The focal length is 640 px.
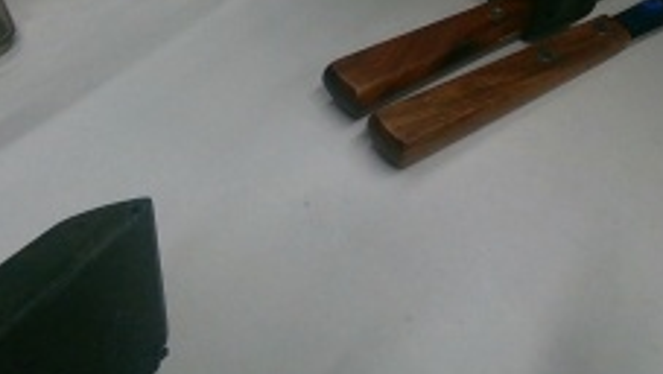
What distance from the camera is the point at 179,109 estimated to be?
0.18 meters

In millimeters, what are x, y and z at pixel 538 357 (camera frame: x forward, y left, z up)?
(139, -47, -39)

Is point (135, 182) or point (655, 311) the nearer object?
point (655, 311)

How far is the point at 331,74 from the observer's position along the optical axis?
0.603 feet

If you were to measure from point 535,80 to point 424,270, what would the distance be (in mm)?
75

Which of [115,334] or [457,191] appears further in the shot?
[457,191]

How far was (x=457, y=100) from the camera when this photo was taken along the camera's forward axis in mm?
179

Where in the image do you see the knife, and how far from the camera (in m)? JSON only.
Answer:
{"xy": [521, 80], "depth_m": 0.187}

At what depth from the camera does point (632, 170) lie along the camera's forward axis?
0.18 meters

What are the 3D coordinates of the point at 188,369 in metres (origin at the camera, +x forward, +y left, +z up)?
(0.137, 0.029, -0.038)

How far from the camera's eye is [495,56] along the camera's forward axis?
203mm

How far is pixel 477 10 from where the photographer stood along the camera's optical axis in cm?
20.3

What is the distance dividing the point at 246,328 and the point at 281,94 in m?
0.07

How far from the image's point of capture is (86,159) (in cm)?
17.3

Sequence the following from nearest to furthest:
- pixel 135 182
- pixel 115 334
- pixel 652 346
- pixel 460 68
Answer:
pixel 115 334 → pixel 652 346 → pixel 135 182 → pixel 460 68

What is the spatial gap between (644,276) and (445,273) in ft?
0.17

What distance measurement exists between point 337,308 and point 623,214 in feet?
0.27

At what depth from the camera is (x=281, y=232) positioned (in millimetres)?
160
